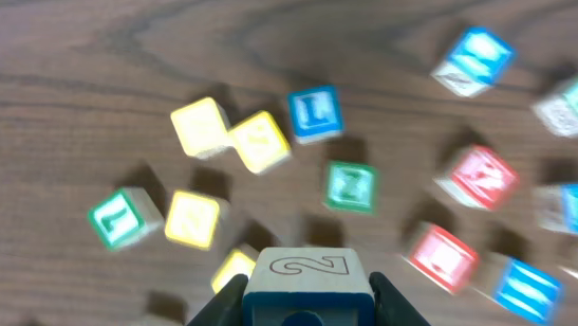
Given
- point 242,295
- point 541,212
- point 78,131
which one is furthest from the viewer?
point 78,131

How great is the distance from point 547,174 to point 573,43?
101 mm

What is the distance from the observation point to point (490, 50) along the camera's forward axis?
221 millimetres

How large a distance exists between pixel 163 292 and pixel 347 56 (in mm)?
221

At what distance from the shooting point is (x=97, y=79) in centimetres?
26.8

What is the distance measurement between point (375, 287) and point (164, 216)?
0.678ft

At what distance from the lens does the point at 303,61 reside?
0.853 feet

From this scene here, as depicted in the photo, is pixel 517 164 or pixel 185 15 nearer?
pixel 517 164

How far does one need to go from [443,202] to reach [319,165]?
94 millimetres

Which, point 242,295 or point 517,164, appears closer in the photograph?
point 242,295

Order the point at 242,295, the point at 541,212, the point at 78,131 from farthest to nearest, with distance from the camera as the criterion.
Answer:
the point at 78,131 > the point at 541,212 > the point at 242,295

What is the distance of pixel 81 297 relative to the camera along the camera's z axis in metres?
0.254

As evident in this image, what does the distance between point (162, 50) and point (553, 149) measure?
0.990 feet

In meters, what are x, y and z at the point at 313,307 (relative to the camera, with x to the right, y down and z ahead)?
(0.005, 0.032, 0.075)

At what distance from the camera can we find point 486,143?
0.246m

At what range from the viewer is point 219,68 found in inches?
10.37

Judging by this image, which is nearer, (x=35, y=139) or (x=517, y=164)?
(x=517, y=164)

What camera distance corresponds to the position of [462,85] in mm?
238

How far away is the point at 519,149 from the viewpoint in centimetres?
24.4

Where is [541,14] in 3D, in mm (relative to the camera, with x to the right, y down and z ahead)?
(191, -112, 252)

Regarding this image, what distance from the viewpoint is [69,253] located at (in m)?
0.258

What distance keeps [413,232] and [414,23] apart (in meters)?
0.156

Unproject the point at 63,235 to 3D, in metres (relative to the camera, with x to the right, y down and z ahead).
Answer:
(-0.167, 0.054, 0.259)
